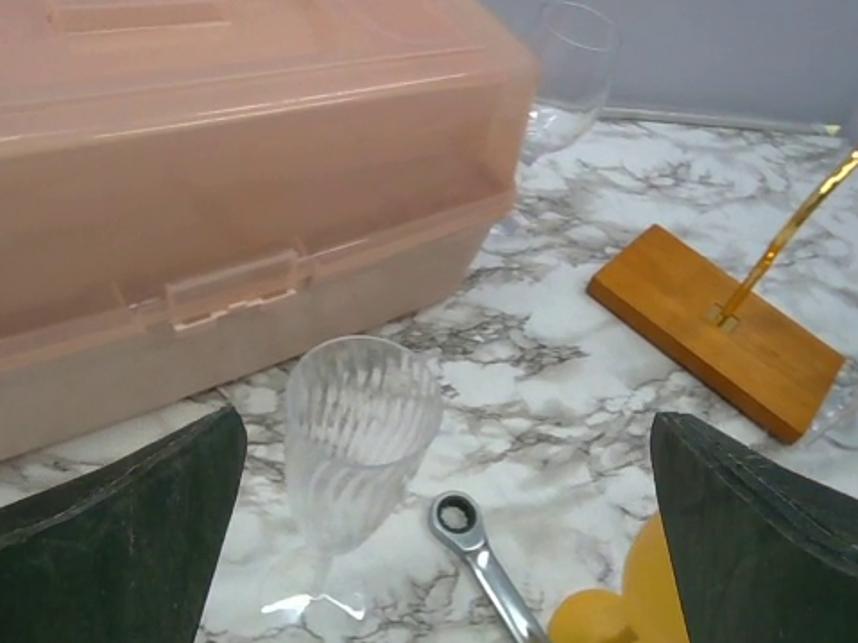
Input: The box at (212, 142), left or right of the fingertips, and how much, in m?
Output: Left: 0.114 m
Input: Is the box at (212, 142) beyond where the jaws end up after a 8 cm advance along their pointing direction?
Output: Yes
